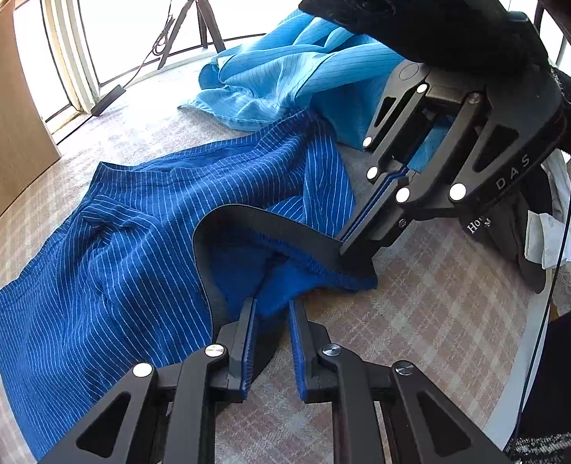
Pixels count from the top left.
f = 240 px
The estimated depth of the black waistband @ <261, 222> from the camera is 14 cm.
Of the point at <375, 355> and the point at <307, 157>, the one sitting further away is the point at <307, 157>.
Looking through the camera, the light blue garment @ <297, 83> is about 19 cm away.
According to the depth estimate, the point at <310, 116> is 21 cm from the camera.
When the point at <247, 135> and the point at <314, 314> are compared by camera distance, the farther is the point at <247, 135>.
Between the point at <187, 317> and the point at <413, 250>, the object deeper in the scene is the point at <413, 250>.
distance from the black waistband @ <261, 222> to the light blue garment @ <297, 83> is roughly 14 cm
